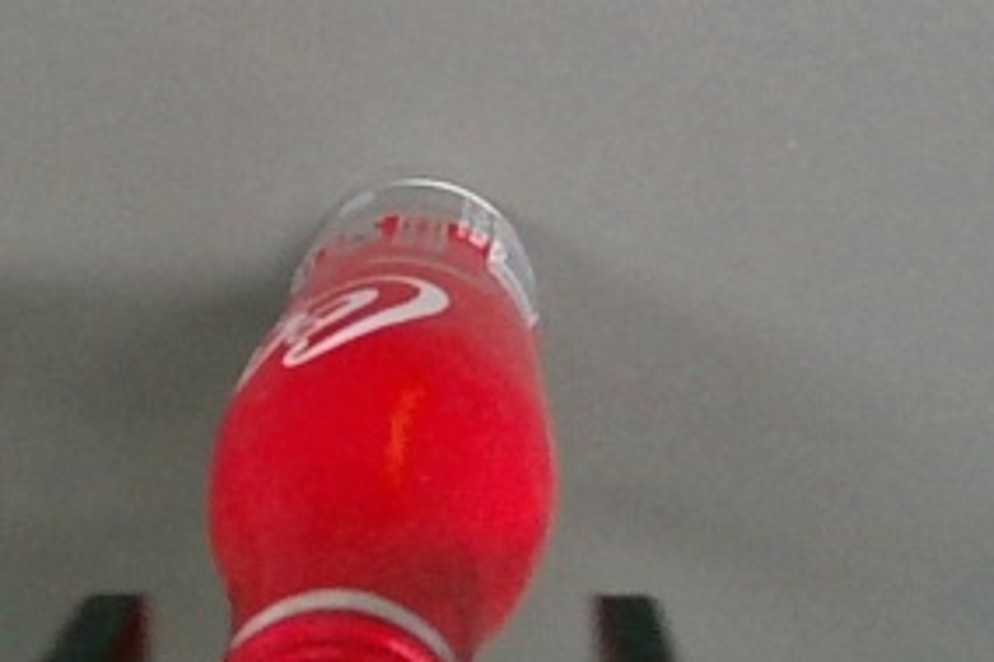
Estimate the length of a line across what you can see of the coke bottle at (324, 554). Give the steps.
Actual size ≈ 4.5 cm
Endpoints: (210, 546), (535, 571)
Apparent size = √((535 - 210)² + (571 - 546)²) = 326 px
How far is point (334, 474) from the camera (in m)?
0.17
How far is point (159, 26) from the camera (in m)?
0.30
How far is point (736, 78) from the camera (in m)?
0.30
